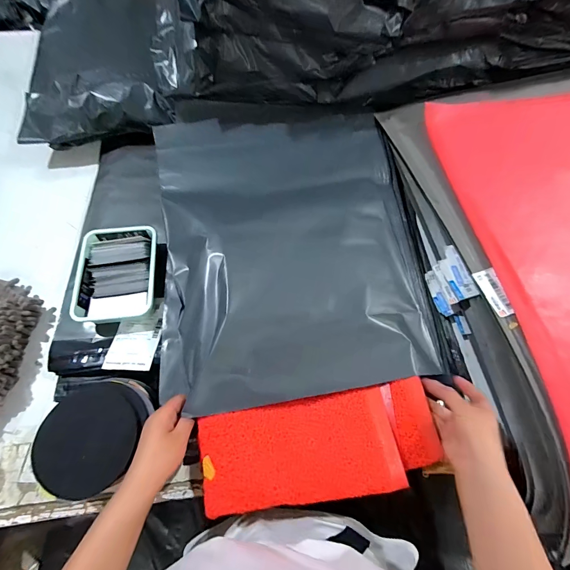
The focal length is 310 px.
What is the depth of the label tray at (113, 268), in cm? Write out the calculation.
Edges: (111, 228), (111, 323)
Actual size ≈ 16.6 cm
Size in the image = 323 − 228 = 95 px
Depth = focal length × actual size / size in the image = 310 × 16.6 / 95 = 54.2 cm
